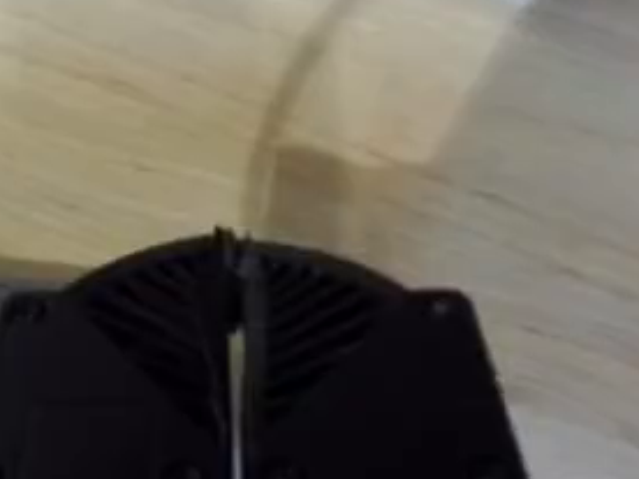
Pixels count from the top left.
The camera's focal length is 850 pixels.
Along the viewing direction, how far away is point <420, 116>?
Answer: 27.8 cm.
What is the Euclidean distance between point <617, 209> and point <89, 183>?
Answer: 17.7 cm.
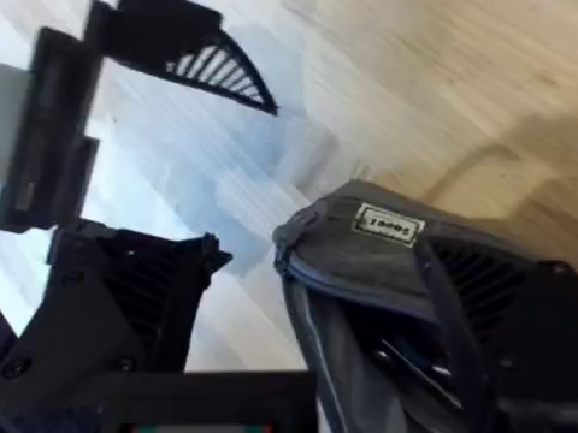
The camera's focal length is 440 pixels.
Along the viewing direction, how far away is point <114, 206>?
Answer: 41.4 cm.
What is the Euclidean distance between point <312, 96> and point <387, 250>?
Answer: 13.5 cm.
